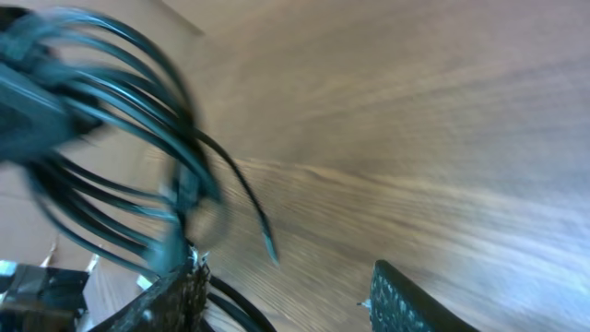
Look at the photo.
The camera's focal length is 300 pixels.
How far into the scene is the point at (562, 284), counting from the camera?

17.6 cm

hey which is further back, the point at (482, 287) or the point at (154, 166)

the point at (154, 166)

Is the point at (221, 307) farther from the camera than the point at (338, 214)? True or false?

true

